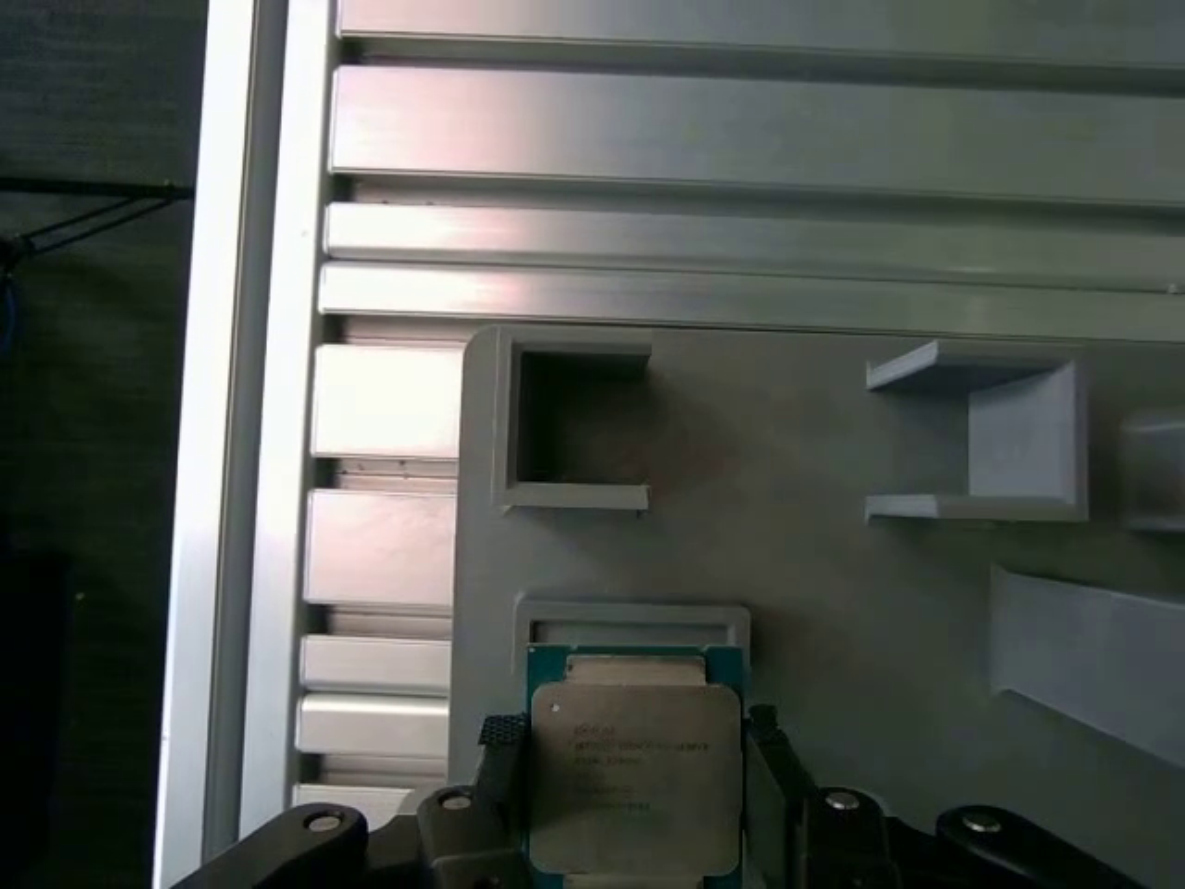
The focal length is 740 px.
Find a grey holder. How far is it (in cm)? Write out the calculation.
Pixel: (1026, 399)
Edge pixels: (977, 343), (977, 519)
Apparent size = 519 - 343 = 176 px
Physical size ≈ 3.8 cm
Distance = focal length × physical size / apparent size = 740 × 3.8 / 176 = 16.0 cm
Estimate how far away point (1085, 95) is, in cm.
20.6
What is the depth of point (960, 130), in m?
0.205
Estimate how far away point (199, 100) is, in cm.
109.0
